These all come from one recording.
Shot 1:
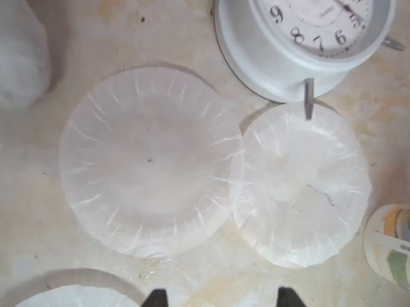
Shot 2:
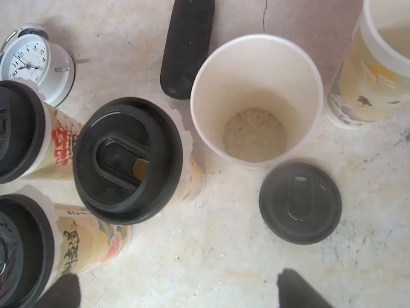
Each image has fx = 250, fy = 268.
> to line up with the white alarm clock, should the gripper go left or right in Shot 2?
left
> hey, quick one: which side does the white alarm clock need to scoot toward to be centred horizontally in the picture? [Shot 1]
left
